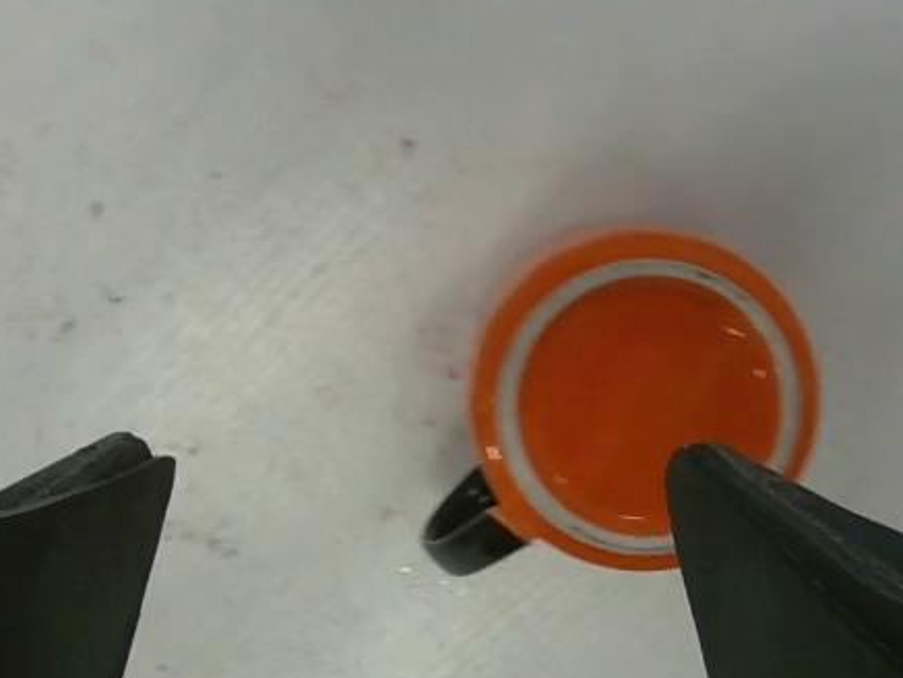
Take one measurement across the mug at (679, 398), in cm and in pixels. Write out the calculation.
Physical span: about 7.9 cm
Opposite edges: (469, 403), (816, 396)
Span in pixels = sqrt((816 - 469)^2 + (403 - 396)^2) = 347 px
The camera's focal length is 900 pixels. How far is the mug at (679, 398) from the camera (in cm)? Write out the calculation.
Depth = focal length * physical span / span in pixels = 900 * 7.9 / 347 = 20.5 cm
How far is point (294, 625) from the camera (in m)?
0.312
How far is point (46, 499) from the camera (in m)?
0.110
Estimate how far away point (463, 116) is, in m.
0.286
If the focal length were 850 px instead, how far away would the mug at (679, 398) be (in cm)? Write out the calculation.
Depth = focal length * physical span / span in pixels = 850 * 7.9 / 347 = 19.4 cm
